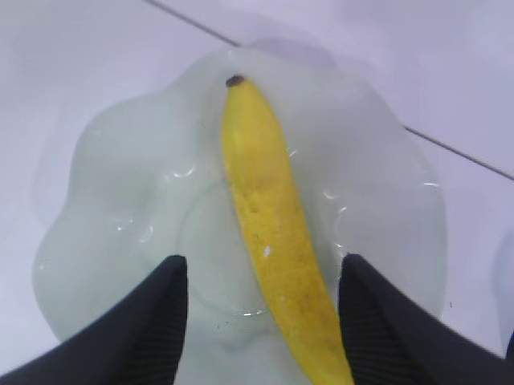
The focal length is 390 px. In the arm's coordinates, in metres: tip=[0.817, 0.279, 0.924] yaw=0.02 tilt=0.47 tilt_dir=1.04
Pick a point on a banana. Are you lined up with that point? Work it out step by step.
Banana: at (263, 188)
Spot straight below the gripper: (207, 235)
Offset right in the image ≈ 0.025 m
Offset up in the image ≈ 0.030 m
Image right, in the arm's axes = (cos(yaw), sin(yaw)) = (cos(0.02), sin(0.02)) = (1.000, 0.020)
Image up, in the arm's axes = (-sin(yaw), cos(yaw)) = (-0.020, 1.000)
Move = offset right × image right + offset up × image up = 0.025 × (1.000, 0.020) + 0.030 × (-0.020, 1.000) = (0.024, 0.030) m
New position = tip + move = (0.817, 0.279) + (0.024, 0.030) = (0.841, 0.309) m
Length of the move = √(0.024² + 0.030²) = 0.038 m
Lined up (within 0.02 m)? 0.038 ≥ 0.02, so no
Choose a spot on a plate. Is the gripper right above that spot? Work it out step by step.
Plate: at (148, 200)
Spot straight below the gripper: (207, 235)
Offset right in the image ≈ -0.036 m
Offset up in the image ≈ 0.022 m
Image right, in the arm's axes = (cos(yaw), sin(yaw)) = (cos(0.02), sin(0.02)) = (1.000, 0.020)
Image up, in the arm's axes = (-sin(yaw), cos(yaw)) = (-0.020, 1.000)
Move = offset right × image right + offset up × image up = -0.036 × (1.000, 0.020) + 0.022 × (-0.020, 1.000) = (-0.036, 0.021) m
New position = tip + move = (0.817, 0.279) + (-0.036, 0.021) = (0.781, 0.300) m
Length of the move = √((-0.036)² + 0.021²) = 0.042 m
Lined up (within 0.02 m)? 0.042 ≥ 0.02, so no
